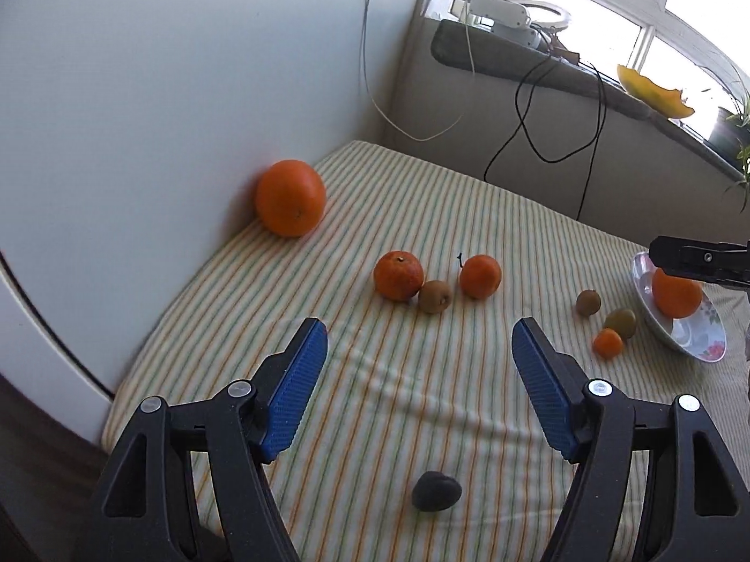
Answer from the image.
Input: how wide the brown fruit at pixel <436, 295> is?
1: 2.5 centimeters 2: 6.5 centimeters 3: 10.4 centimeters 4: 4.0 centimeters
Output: 1: 2.5 centimeters
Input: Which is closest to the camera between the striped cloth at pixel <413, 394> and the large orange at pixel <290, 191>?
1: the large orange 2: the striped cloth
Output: 2: the striped cloth
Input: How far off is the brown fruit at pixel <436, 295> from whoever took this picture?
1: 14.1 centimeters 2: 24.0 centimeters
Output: 2: 24.0 centimeters
